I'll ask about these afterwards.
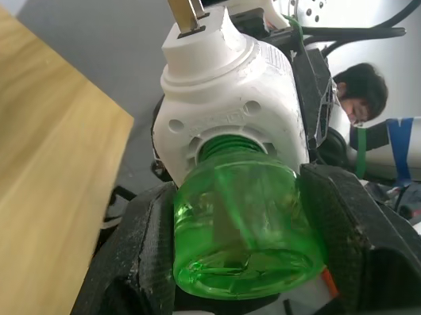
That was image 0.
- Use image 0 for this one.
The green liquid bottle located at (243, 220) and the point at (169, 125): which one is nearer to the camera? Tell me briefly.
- Closer: the green liquid bottle located at (243, 220)
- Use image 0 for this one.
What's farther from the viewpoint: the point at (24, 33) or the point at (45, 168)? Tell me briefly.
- Probably the point at (24, 33).
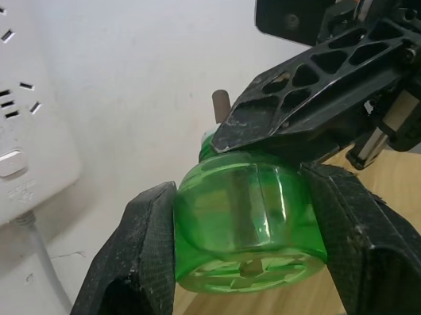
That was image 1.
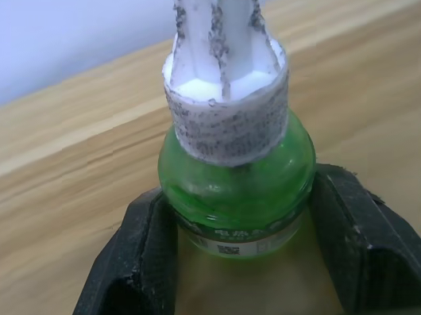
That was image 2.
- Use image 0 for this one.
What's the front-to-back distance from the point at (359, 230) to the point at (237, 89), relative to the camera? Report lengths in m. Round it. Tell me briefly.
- Looks like 0.04 metres.
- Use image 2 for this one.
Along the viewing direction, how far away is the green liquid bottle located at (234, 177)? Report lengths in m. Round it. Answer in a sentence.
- Its depth is about 0.07 metres.
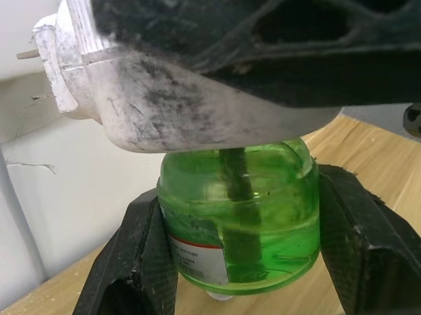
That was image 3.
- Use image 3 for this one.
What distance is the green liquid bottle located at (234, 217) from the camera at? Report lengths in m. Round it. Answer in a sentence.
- The green liquid bottle located at (234, 217) sits about 0.07 metres away.
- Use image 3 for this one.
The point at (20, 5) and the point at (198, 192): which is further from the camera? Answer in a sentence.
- The point at (20, 5) is more distant.
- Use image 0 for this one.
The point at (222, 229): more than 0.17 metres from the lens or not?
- no
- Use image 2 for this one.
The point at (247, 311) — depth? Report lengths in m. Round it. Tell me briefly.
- Depth: 0.09 metres.
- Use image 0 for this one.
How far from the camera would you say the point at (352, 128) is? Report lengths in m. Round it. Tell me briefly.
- 0.32 metres, roughly.
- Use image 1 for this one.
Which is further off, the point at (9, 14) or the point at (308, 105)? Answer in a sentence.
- The point at (9, 14) is more distant.
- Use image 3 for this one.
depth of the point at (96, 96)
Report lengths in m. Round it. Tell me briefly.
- Looks like 0.06 metres.
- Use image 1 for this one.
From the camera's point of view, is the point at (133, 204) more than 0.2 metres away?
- no
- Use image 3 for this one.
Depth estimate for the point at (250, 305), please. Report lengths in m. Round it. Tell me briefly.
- Depth: 0.22 metres.
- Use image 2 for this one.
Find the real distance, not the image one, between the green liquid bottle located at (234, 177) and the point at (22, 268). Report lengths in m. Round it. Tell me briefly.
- Just about 0.08 metres.
